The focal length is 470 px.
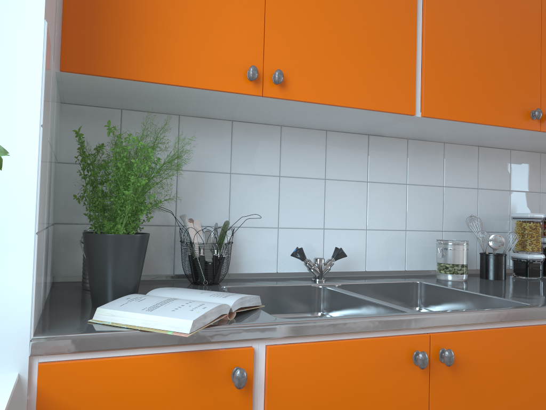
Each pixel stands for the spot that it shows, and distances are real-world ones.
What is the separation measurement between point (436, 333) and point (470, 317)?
4.2 inches

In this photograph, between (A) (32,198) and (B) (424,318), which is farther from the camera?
(B) (424,318)

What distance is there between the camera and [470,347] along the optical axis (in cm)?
115

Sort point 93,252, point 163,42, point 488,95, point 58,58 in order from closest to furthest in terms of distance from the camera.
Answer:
point 93,252, point 58,58, point 163,42, point 488,95

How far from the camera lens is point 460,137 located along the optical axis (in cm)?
186

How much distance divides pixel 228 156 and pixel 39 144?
870 mm

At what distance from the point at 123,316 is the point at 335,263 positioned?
1.03 metres

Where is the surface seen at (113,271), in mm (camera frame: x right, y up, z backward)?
(-321, -159, -1045)

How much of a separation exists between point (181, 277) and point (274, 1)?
0.90m

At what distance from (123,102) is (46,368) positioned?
0.85 meters

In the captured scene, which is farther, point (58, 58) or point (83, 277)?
point (83, 277)

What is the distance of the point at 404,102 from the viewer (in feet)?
4.85

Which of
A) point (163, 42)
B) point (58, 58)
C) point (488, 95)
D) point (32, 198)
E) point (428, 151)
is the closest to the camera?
point (32, 198)

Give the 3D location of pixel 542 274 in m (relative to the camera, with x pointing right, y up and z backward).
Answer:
(1.13, -0.30, -1.88)

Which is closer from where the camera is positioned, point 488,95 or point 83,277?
point 83,277

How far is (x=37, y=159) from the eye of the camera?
2.68ft

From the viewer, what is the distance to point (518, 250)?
1.90 meters

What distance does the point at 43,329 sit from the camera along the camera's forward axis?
0.86 meters

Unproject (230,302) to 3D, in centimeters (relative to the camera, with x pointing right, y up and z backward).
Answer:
(-6, -22, -100)

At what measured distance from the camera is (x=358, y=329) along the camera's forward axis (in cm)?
104

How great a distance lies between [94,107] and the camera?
1.49m

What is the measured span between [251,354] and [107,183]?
1.63 ft

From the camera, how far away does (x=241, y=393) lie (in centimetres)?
94
